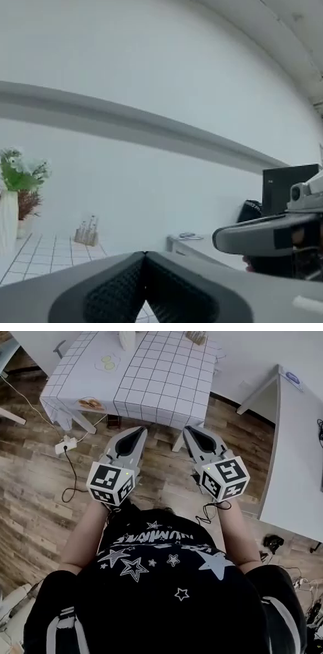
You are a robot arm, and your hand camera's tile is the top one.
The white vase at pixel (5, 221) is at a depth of 36.2 centimeters.
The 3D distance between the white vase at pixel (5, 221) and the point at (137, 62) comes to 107.2 centimeters.
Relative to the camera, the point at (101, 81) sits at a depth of 84.6 centimeters.
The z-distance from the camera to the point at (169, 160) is 114.9 centimeters.
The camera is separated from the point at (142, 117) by 103.5 centimeters.
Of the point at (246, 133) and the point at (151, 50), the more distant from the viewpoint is the point at (246, 133).
